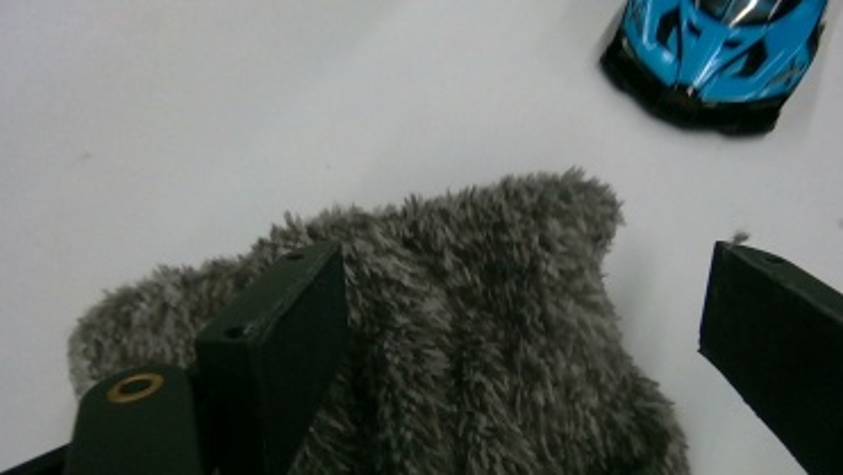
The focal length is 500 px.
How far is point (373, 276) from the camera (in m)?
0.109
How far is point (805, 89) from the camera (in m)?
0.193
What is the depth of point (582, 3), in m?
0.212
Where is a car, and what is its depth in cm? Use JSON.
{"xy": [710, 51], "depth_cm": 17.4}
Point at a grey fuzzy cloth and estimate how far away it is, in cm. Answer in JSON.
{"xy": [494, 410], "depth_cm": 9.3}
